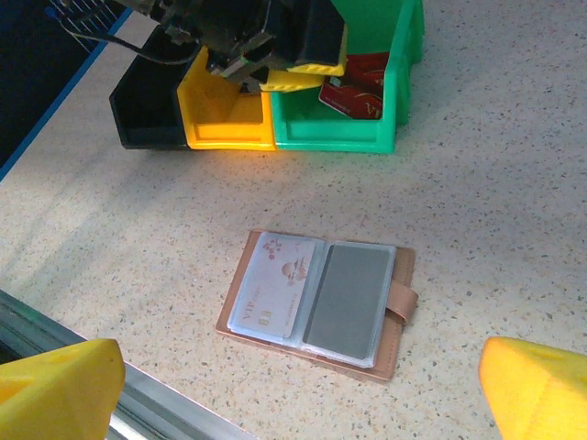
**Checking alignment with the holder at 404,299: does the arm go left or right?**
right

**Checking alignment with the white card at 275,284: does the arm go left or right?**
left

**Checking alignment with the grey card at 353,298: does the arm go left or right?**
right

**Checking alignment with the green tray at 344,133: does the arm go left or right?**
right

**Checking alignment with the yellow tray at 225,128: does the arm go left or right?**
left

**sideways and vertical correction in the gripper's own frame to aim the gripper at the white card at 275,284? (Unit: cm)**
left by 1.9; down by 11.5

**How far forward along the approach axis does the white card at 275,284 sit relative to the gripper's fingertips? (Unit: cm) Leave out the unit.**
19.1

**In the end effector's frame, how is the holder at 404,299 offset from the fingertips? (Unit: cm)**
right by 7.9; down by 9.7; forward by 14.7

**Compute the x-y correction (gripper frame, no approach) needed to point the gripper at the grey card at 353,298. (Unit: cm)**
right by 4.4; down by 10.4

